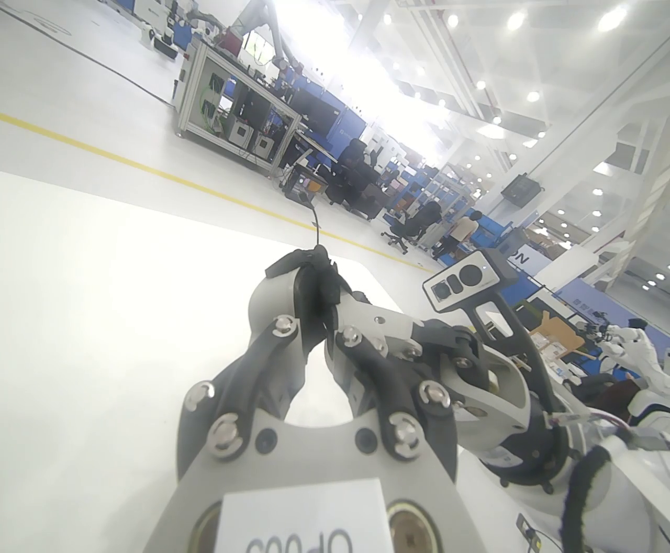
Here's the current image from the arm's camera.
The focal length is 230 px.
Estimate the distance from the camera to the surface at (369, 159). [metres] Just the number.
4.47

Is the surface at (87, 95) nearer to the camera than the surface at (515, 123), or the other way round?
surface at (87, 95)

Can you tell if the surface at (451, 141) is more than 10 metres away from the camera? Return a boolean.
False

The surface at (526, 150) is how far from the camera in metres? Just the number.
6.11

